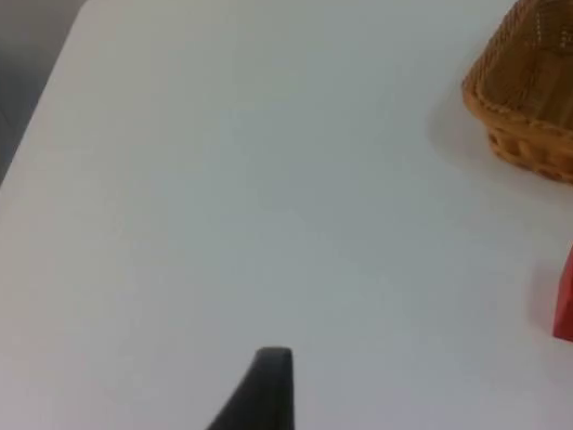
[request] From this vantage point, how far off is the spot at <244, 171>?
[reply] 56 centimeters.
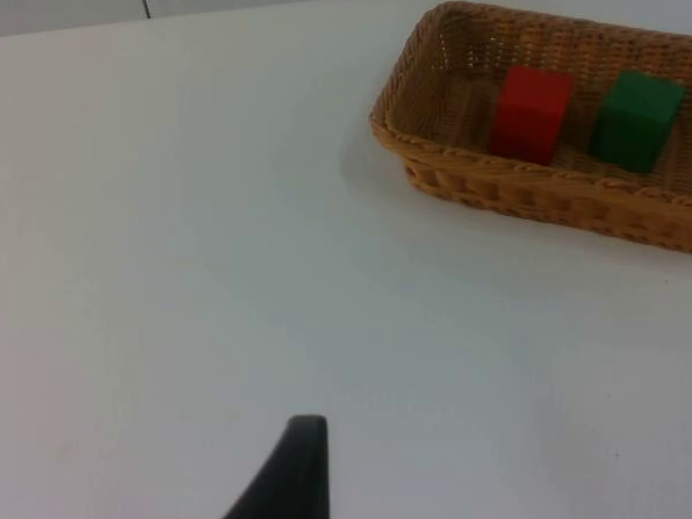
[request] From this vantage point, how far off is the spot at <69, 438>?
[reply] 43 centimeters.
